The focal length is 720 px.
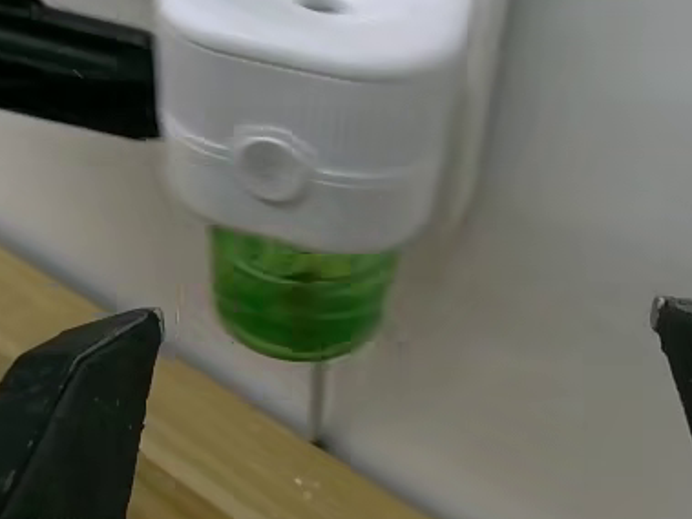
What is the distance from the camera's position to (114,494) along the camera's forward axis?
0.274 ft

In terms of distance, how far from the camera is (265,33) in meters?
0.114

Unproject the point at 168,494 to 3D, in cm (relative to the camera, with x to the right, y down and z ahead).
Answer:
(-8.2, 10.9, 33.3)

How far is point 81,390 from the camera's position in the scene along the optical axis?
0.074 metres

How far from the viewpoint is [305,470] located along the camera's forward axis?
13.66 inches

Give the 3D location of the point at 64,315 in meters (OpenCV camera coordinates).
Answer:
(-0.155, 0.031, 0.394)

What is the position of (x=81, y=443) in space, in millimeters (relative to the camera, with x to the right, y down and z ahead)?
(-27, 19, 73)

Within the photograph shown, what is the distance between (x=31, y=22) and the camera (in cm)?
16.0

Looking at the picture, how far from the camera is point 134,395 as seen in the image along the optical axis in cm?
9.1

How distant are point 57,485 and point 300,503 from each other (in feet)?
0.926

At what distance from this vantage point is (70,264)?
404mm

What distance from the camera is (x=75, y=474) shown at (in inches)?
2.83

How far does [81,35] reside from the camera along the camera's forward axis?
0.158 meters
